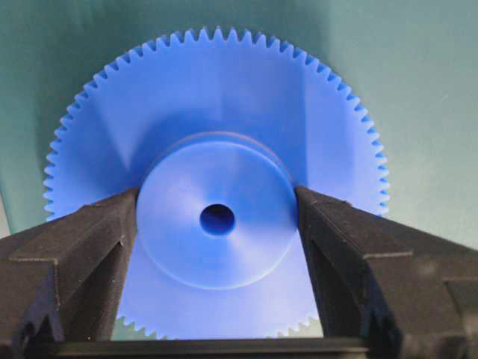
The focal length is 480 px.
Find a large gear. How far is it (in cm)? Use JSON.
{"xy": [216, 123], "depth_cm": 16.4}
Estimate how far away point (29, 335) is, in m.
0.090
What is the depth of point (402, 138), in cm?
18.0
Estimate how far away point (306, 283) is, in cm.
18.1
